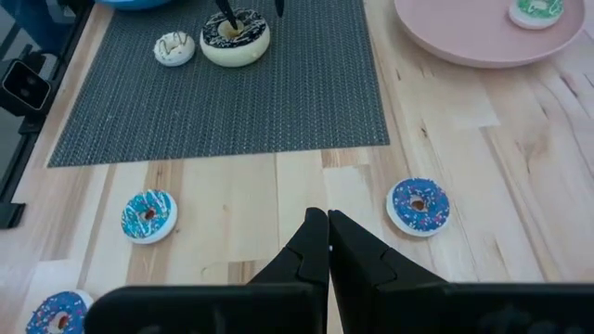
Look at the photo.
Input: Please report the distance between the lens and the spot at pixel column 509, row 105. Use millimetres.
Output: 297
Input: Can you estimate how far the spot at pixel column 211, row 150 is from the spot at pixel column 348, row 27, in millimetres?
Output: 228
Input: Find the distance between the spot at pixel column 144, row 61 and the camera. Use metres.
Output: 0.382
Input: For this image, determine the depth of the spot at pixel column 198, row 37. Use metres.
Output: 0.392
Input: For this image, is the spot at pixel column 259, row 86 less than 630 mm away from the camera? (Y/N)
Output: Y.
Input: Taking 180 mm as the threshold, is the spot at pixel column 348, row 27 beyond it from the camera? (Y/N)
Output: Y.
